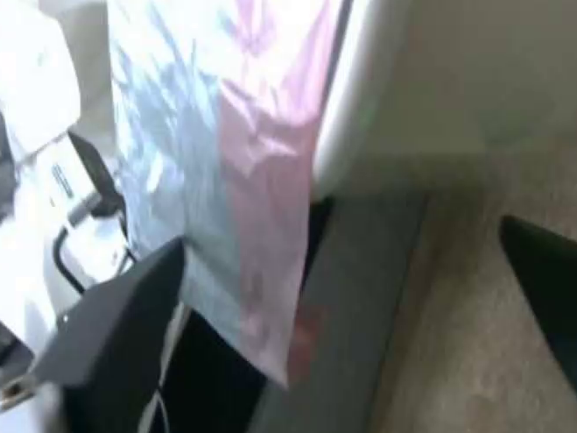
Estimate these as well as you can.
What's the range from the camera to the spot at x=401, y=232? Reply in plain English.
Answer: The camera is separated from the spot at x=401, y=232 by 70.6 cm.
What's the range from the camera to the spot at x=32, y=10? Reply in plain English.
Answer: The camera is separated from the spot at x=32, y=10 by 36.6 cm.
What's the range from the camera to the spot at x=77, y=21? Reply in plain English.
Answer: The camera is separated from the spot at x=77, y=21 by 39.3 cm.
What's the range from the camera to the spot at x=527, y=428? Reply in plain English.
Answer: The camera is separated from the spot at x=527, y=428 by 46.6 cm.
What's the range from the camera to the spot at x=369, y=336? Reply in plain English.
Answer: The camera is separated from the spot at x=369, y=336 by 67.4 cm.
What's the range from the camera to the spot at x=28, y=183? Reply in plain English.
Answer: The camera is separated from the spot at x=28, y=183 by 48.4 cm.
